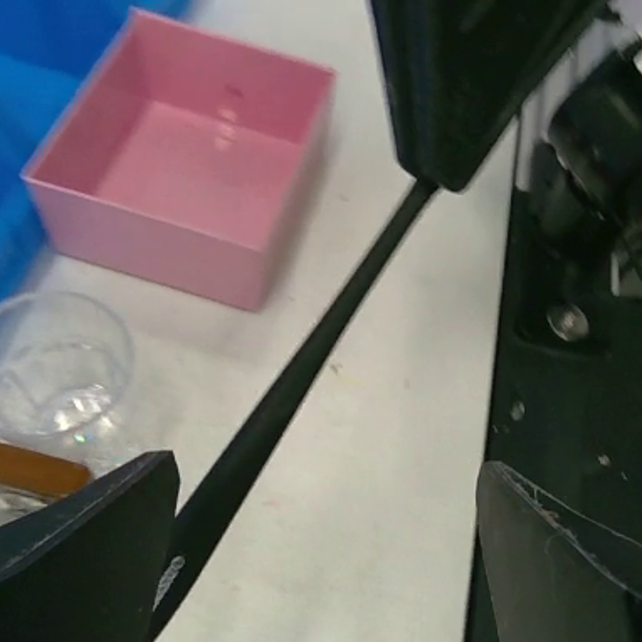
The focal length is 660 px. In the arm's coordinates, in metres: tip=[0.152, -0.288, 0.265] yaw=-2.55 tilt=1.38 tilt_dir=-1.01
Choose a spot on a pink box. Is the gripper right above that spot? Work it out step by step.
Pink box: pixel (168, 178)
Going straight down, the gripper lands at: (282, 636)
Offset right in the picture ≈ -0.105 m
Offset up in the picture ≈ 0.320 m
Picture right, in the arm's axes = (cos(yaw), sin(yaw)) = (cos(-2.55), sin(-2.55)) = (-0.830, -0.558)
Picture up, in the arm's axes = (-sin(yaw), cos(yaw)) = (0.558, -0.830)
Move = offset right · picture right + offset up · picture up = -0.105 · (-0.830, -0.558) + 0.320 · (0.558, -0.830) = (0.266, -0.207) m
Goal = tip + move = (0.152, -0.288) + (0.266, -0.207) = (0.418, -0.495) m
Length of the move = √(0.266² + (-0.207)²) = 0.337 m
Lined up (within 0.02 m)? 0.337 ≥ 0.02, so no
